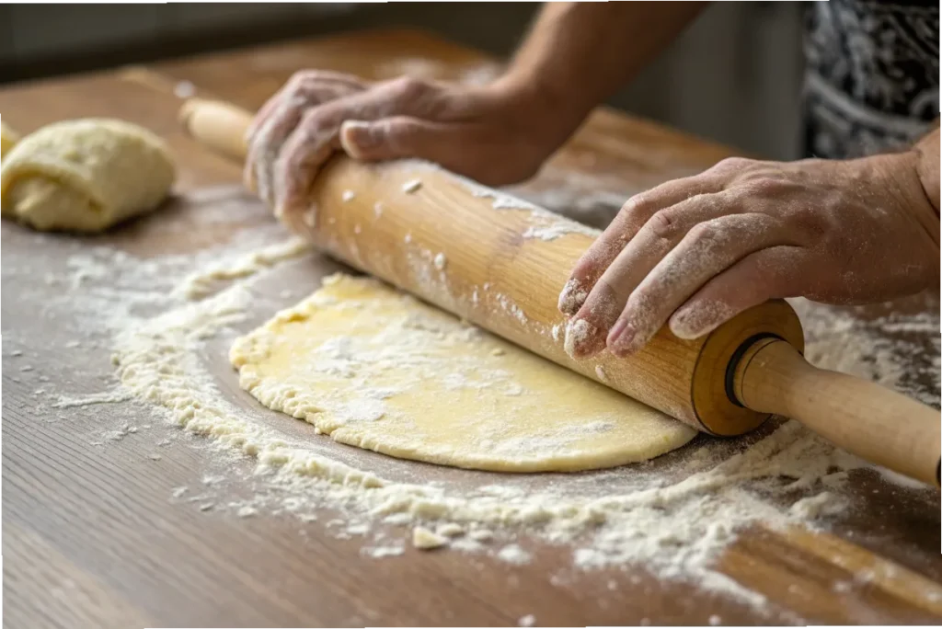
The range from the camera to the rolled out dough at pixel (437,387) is 30.4 inches.
